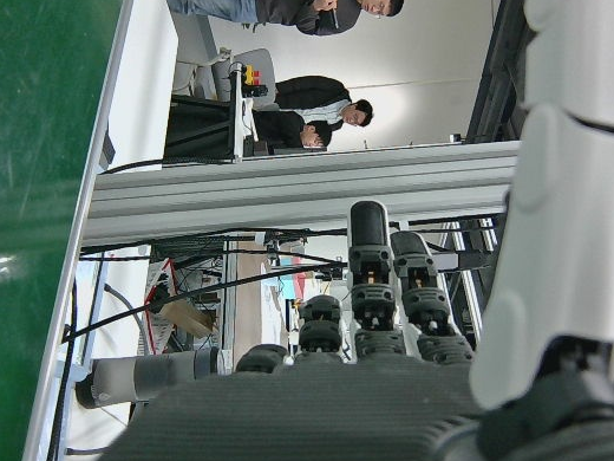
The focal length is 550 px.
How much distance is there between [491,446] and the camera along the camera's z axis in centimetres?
7.2

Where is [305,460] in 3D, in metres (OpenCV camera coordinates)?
(0.000, 0.031, 0.074)

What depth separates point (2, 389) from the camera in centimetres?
23.2

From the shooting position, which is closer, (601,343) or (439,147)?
(601,343)

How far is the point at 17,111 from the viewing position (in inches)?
9.90

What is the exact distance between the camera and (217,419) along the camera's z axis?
0.083m

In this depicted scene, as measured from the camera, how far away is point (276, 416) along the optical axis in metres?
0.083

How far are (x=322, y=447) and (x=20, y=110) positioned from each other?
0.788 ft

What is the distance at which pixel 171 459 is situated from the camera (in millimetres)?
76

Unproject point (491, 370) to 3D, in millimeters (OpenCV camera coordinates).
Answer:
(25, 19, 73)

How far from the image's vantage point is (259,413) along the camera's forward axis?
3.31 inches

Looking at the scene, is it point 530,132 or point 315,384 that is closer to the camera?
point 530,132

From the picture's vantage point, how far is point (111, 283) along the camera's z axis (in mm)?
958

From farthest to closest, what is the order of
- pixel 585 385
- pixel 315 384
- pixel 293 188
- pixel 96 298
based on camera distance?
pixel 96 298 → pixel 293 188 → pixel 315 384 → pixel 585 385

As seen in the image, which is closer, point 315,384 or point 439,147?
point 315,384

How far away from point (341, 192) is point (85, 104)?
226mm

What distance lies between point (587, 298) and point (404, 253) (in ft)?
0.558

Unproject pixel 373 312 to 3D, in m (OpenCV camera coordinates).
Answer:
(0.025, 0.030, 0.202)

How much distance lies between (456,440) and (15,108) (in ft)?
0.810

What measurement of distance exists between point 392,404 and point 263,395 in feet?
0.067

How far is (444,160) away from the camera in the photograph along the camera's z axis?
49.0cm

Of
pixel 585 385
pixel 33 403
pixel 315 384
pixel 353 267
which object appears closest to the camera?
pixel 585 385

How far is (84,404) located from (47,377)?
2.281 ft
